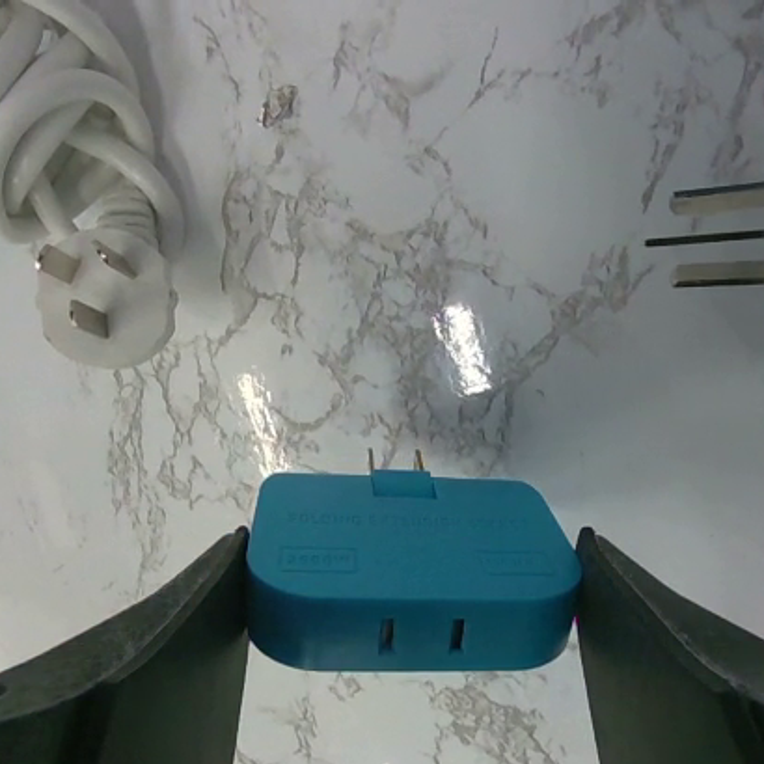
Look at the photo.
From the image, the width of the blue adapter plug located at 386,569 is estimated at 5.9 cm.
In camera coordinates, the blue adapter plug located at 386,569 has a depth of 12.6 cm.
